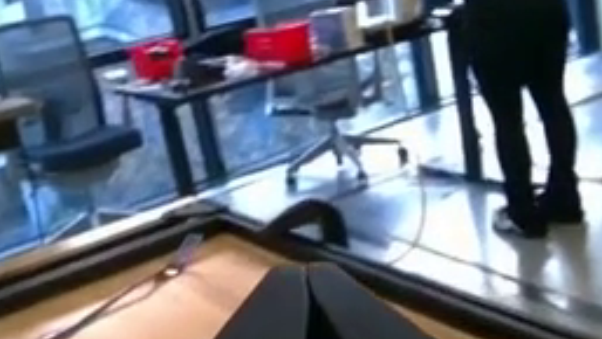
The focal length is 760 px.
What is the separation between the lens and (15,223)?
3454 mm

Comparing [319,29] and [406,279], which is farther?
[319,29]

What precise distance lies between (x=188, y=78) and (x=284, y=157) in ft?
5.139

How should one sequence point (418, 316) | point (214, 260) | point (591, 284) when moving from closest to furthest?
point (418, 316), point (214, 260), point (591, 284)

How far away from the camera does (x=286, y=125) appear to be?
4.355 metres

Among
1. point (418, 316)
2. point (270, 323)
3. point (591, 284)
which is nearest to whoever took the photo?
point (270, 323)

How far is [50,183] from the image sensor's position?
138.23 inches

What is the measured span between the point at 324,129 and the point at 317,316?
437.6cm

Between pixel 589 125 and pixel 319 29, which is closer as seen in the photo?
pixel 319 29

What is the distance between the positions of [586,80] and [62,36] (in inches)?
125.75

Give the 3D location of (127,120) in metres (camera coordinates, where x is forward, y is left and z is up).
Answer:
(3.712, 0.862, 0.244)

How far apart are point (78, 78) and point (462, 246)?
1.972 meters

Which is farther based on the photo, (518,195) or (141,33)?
(141,33)

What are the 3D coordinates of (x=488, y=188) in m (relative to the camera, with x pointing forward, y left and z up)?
(3.669, -0.872, -0.088)

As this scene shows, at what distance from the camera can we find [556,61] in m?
2.791

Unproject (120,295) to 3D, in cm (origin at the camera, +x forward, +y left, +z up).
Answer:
(72.0, 17.4, -12.1)

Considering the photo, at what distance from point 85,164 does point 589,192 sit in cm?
224.1

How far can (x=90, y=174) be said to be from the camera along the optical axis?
3.600 m

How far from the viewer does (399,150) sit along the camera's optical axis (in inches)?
163.99

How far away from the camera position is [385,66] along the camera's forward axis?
4617 mm

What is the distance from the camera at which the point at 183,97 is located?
2.664 meters

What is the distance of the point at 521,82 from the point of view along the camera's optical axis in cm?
282.6

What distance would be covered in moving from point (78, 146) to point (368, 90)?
1.704 meters
